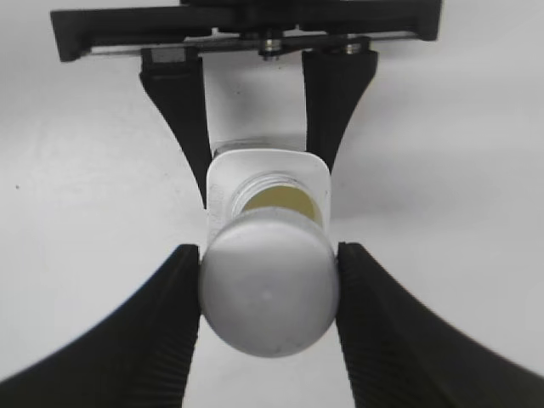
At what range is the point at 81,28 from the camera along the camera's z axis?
0.137 metres

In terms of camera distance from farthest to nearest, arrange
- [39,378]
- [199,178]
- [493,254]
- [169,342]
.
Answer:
[493,254] > [199,178] > [169,342] > [39,378]

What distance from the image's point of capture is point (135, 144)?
0.860 feet

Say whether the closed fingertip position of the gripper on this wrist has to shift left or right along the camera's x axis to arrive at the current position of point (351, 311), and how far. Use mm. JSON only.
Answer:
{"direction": "right", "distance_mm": 20}

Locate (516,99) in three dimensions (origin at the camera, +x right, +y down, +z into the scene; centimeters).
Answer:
(16.4, -6.0, 28.4)

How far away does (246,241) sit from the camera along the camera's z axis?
10.3 centimetres

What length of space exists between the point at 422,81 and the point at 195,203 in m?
0.171

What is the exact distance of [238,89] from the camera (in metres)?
0.251

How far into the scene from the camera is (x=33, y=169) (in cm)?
25.9

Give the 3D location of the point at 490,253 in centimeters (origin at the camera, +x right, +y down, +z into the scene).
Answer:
(15.8, 4.8, 30.8)

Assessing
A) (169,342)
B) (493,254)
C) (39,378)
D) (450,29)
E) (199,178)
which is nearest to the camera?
(39,378)

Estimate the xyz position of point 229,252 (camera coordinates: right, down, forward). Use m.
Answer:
(-0.011, 0.016, 0.103)

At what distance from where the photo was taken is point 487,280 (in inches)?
12.28

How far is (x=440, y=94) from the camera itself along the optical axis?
282mm

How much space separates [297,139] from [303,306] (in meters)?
0.173

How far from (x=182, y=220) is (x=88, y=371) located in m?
0.212

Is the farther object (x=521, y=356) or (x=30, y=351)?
(x=521, y=356)

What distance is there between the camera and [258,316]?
0.342 feet

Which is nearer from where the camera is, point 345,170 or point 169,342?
point 169,342

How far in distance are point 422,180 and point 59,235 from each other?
24.5cm

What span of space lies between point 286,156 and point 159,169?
13.0 centimetres

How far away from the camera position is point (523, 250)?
30.9cm

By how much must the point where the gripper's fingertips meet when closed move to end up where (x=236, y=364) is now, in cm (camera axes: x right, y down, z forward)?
(-2.5, 10.0, 17.8)

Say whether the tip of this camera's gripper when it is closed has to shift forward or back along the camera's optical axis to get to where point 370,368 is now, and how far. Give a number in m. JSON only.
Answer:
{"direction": "back", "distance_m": 0.032}

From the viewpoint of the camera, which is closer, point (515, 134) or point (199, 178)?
point (199, 178)

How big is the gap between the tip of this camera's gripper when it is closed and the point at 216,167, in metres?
0.057

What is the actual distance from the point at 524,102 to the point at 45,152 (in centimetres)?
31.2
